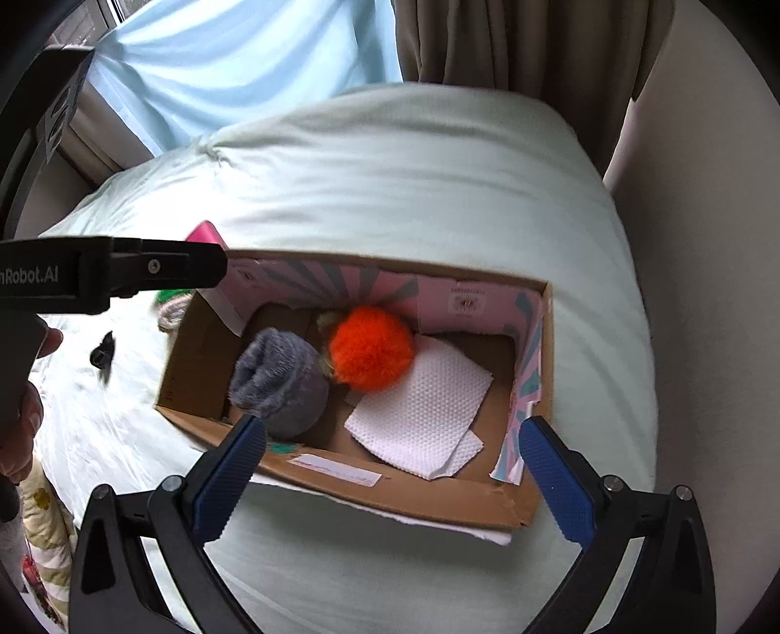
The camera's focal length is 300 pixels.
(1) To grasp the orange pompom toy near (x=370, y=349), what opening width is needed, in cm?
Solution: 6.5 centimeters
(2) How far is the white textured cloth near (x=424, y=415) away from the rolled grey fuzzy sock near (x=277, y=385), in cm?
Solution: 11.4 centimeters
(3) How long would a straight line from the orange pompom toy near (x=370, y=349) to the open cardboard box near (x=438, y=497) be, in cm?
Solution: 11.4 centimeters
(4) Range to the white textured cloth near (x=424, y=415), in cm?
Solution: 22.5 centimeters
